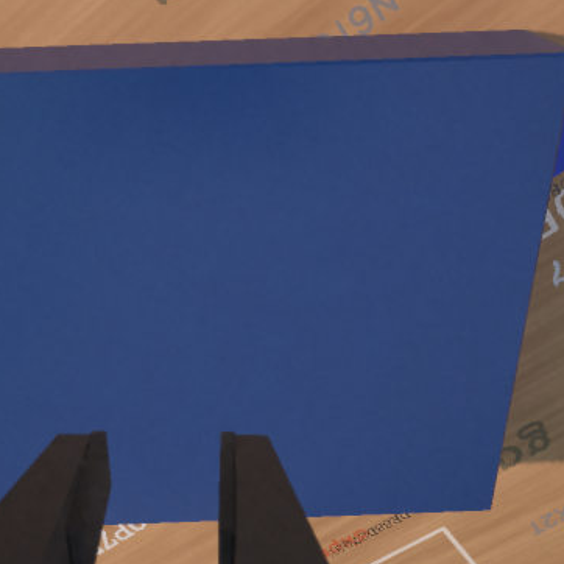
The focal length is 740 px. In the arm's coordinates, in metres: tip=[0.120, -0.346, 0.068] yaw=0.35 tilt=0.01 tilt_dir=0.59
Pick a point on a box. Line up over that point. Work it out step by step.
Box: at (201, 257)
Where the gripper would land: (189, 216)
Offset right in the image ≈ 0.003 m
Offset up in the image ≈ -0.011 m
Image right, in the arm's axes = (cos(yaw), sin(yaw)) = (cos(0.35), sin(0.35)) = (0.939, 0.343)
Image up, in the arm's axes = (-sin(yaw), cos(yaw)) = (-0.343, 0.939)
Move = offset right · image right + offset up · image up = 0.003 · (0.939, 0.343) + (-0.011) · (-0.343, 0.939) = (0.007, -0.009) m
Target = tip + move = (0.120, -0.346) + (0.007, -0.009) = (0.127, -0.355) m
Length of the move = √(0.007² + (-0.009)²) = 0.011 m
Lined up before the move (within 0.02 m)? 0.011 < 0.02, so yes
